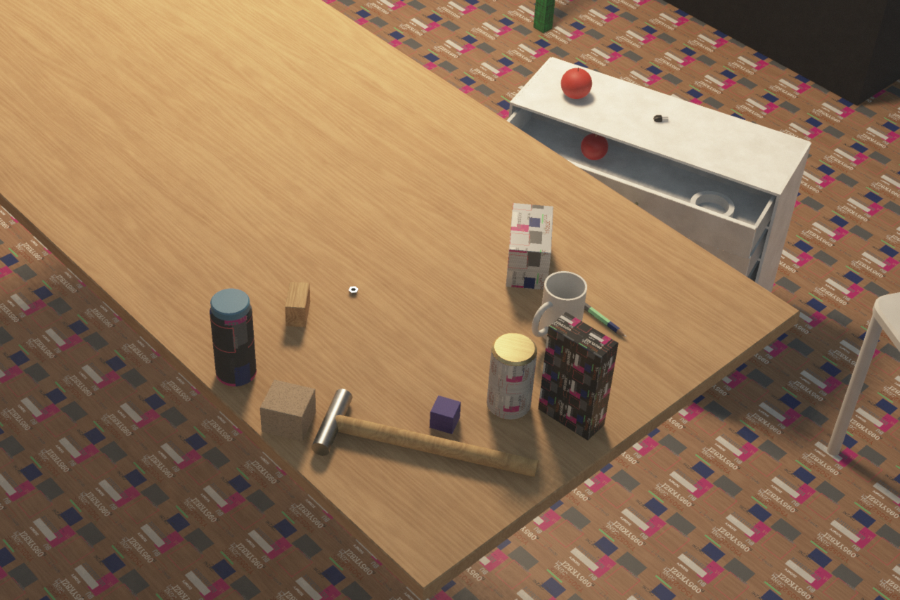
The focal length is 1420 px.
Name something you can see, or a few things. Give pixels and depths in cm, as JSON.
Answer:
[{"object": "cube", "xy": [445, 414], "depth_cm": 205.7}, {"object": "block", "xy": [297, 304], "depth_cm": 220.3}]

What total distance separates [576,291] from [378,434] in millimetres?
404

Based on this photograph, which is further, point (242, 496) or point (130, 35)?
point (242, 496)

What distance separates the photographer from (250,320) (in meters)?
2.056

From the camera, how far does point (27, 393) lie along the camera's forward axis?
3.272 metres

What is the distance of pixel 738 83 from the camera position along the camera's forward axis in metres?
4.317

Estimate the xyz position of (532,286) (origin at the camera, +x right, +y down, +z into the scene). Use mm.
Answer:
(134, -22, 2309)

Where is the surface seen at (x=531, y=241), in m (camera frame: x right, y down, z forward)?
(0.130, -0.094, 2.277)

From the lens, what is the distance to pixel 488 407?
2.111m

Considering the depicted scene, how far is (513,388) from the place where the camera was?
80.76 inches

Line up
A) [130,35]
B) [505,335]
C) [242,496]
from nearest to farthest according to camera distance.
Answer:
1. [505,335]
2. [130,35]
3. [242,496]

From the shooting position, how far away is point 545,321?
220.7cm

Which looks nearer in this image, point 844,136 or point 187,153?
point 187,153

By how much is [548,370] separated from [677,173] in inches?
54.94

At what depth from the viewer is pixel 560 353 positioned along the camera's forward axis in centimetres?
201.7

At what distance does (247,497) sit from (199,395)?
0.329 meters

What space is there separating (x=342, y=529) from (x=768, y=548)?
2.987 feet

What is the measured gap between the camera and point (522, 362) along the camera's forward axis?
6.633 feet
